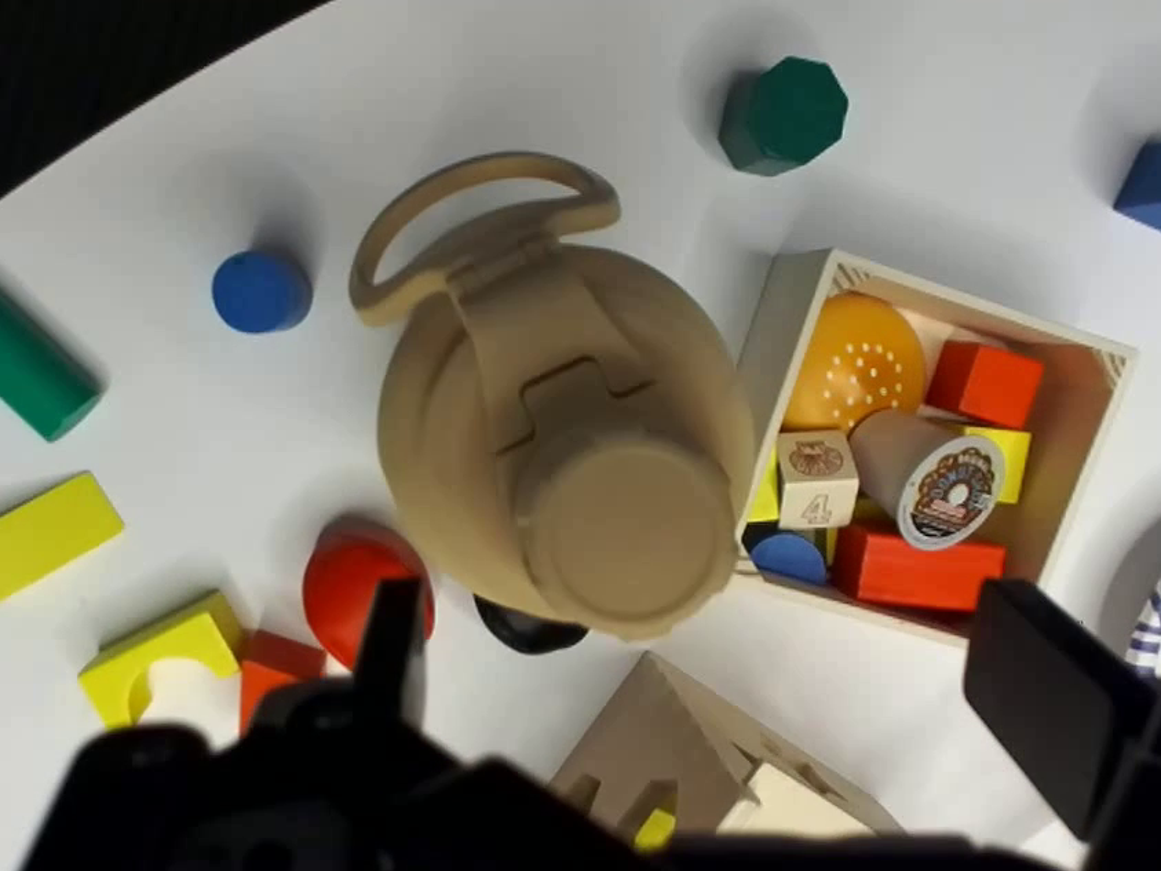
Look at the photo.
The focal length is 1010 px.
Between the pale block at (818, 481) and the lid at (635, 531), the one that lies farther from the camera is the pale block.
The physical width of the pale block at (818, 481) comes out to 1.2 inches.
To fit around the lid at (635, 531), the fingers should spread 1.5 inches.
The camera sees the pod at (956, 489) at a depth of 15.7 inches.
